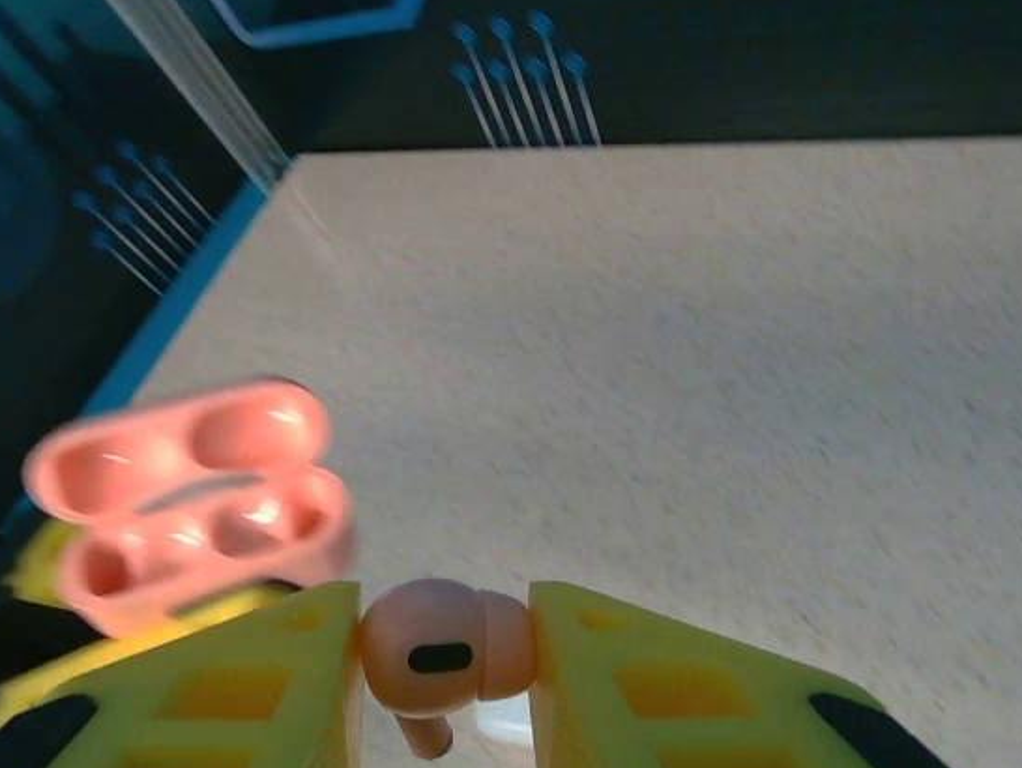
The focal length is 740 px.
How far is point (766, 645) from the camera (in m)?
0.379
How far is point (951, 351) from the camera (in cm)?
42.8
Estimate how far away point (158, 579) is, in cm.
15.4
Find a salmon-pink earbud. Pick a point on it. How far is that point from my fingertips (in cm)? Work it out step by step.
Where the fingertips would meet: pixel (445, 618), depth ≈ 9.3 cm
Salmon-pink earbud: pixel (446, 643), depth ≈ 8.2 cm
Ahead = object depth - fingertip depth = 8.2 - 9.3 = -1.1 cm
Right of the fingertips ≈ 0.0 cm
Down from the fingertips ≈ -0.1 cm
Straight-line distance = sqrt(ahead^2 + right^2 + down^2) = sqrt((-1.1)^2 + 0.0^2 + (-0.1)^2) = 1.1 cm
